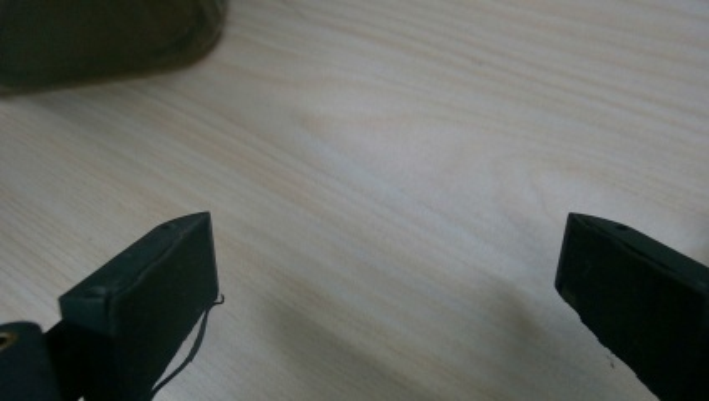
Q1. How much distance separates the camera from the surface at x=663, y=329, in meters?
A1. 0.065 m

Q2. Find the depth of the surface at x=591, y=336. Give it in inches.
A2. 4.1 in

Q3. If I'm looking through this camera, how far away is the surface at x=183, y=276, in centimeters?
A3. 7.3 cm

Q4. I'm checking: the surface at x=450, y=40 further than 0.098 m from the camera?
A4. Yes

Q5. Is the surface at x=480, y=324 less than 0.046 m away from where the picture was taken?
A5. No

